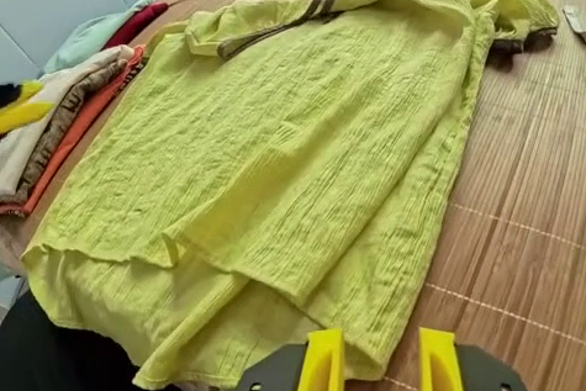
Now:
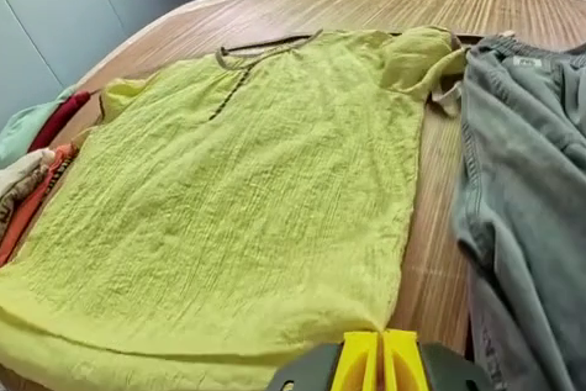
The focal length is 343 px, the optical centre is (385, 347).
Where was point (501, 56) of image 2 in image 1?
out of view
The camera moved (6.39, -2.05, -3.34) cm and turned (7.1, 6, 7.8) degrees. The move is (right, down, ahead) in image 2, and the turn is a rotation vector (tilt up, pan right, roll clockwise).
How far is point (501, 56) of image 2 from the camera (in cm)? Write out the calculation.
Match in image 1: out of view, so can't triangulate
Estimated depth ≈ 29.0 cm
